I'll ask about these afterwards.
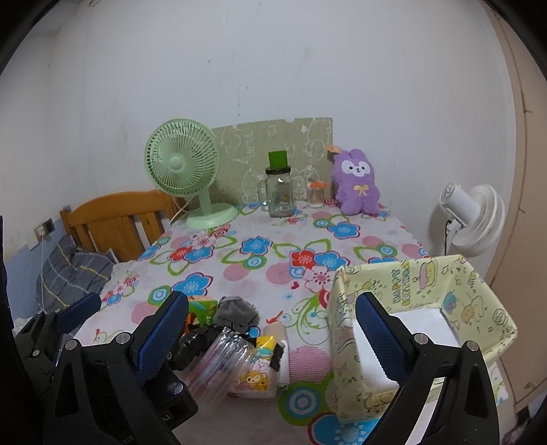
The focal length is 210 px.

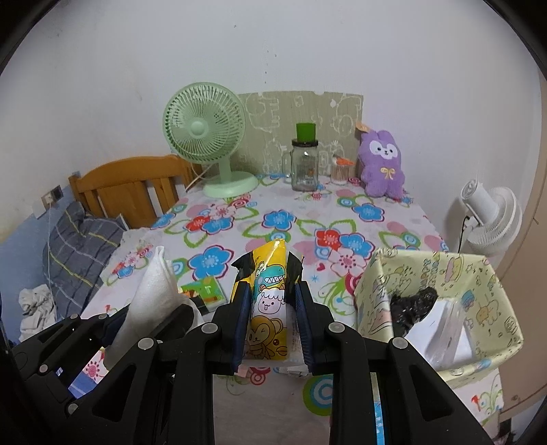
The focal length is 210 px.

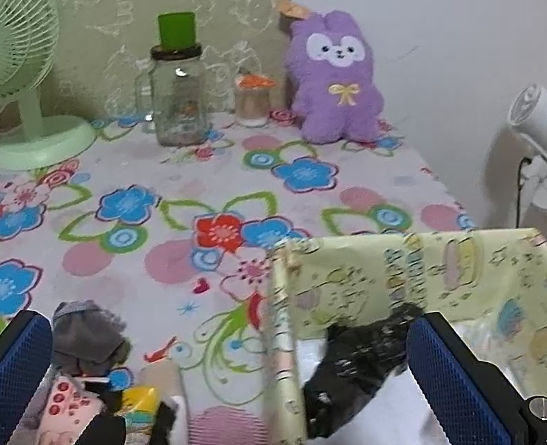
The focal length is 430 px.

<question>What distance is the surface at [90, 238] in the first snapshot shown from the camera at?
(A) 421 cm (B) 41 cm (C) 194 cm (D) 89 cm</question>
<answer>D</answer>
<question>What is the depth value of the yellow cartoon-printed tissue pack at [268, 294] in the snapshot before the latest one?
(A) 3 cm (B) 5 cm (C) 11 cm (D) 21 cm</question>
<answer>C</answer>
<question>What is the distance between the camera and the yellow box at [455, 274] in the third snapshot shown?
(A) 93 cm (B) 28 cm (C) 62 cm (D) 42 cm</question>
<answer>B</answer>
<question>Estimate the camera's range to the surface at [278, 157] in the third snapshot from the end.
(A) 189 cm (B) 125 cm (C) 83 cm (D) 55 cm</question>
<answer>D</answer>
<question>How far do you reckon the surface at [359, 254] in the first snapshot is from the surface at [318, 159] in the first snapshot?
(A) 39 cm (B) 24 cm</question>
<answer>A</answer>
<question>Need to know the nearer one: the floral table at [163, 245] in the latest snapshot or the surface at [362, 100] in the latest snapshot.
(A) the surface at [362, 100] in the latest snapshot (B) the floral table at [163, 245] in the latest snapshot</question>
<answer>B</answer>
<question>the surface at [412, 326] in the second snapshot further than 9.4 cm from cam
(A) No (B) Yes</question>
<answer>B</answer>
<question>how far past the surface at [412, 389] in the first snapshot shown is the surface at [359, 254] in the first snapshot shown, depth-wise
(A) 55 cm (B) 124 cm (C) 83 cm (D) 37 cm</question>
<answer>D</answer>
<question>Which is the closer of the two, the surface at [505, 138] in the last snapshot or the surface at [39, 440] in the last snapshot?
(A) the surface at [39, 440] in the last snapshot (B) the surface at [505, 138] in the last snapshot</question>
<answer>A</answer>
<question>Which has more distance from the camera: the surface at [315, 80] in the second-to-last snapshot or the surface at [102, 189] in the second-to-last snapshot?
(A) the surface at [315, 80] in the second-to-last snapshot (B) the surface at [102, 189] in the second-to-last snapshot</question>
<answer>B</answer>
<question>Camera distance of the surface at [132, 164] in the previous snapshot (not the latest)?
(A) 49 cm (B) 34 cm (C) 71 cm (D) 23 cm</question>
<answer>C</answer>
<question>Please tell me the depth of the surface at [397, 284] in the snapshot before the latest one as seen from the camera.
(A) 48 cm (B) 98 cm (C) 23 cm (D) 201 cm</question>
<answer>C</answer>
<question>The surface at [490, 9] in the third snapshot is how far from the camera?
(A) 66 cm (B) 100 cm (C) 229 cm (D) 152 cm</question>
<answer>A</answer>
